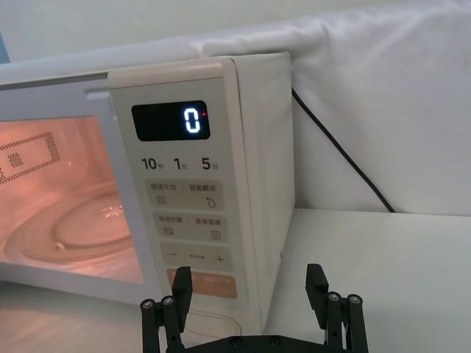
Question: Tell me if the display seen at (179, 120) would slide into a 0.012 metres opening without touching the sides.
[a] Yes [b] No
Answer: [b]

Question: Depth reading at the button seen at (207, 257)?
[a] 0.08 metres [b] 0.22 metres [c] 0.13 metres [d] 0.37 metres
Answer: [b]

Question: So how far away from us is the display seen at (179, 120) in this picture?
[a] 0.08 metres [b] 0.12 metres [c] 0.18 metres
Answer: [c]

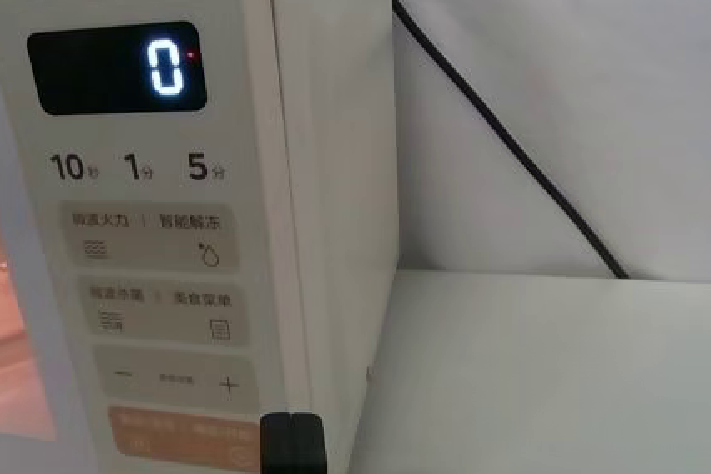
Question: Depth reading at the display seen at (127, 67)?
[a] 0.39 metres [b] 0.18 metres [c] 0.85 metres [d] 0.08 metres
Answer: [b]

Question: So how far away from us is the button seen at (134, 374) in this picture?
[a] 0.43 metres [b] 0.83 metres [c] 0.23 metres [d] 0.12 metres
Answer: [c]

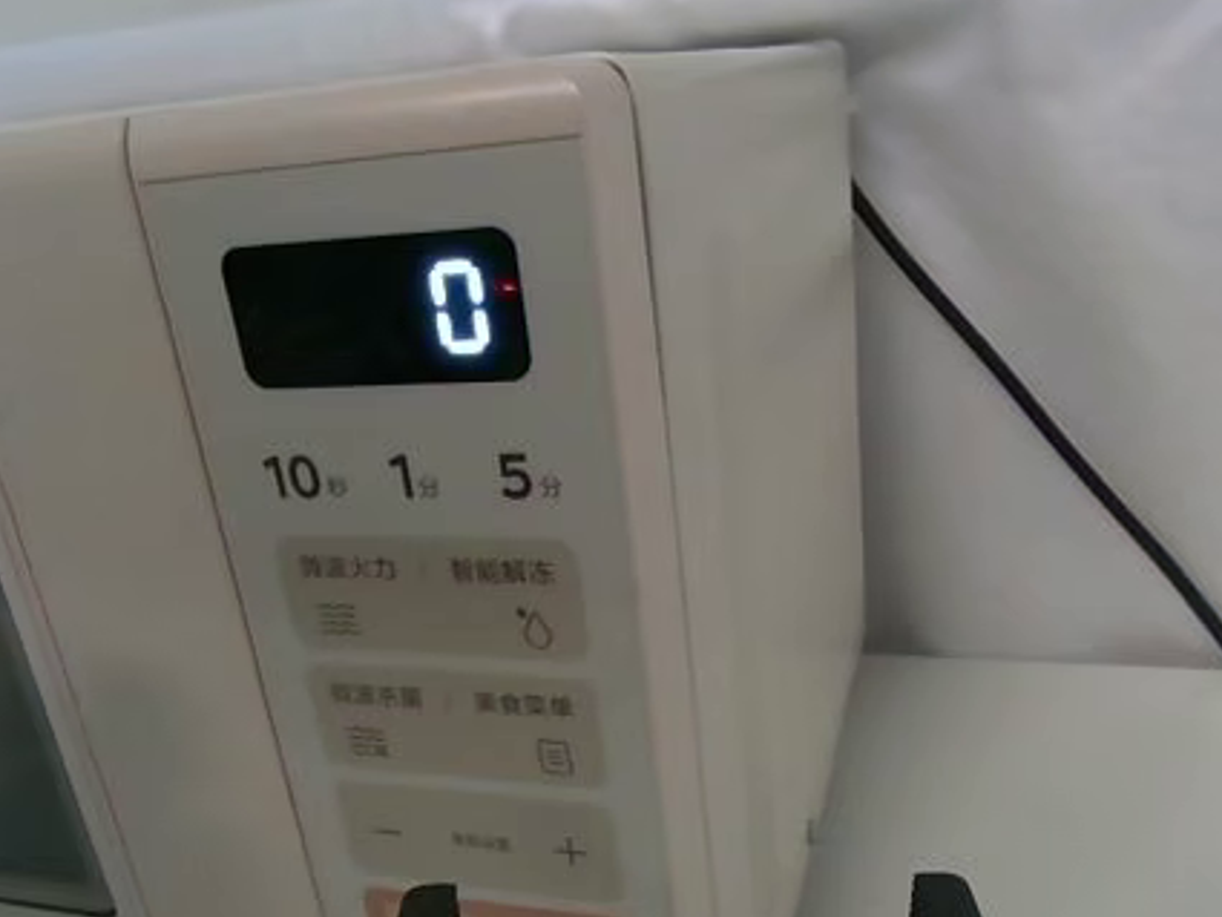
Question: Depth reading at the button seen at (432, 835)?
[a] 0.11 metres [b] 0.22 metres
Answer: [b]

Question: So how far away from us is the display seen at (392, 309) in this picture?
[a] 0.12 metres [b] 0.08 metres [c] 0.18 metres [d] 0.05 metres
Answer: [c]

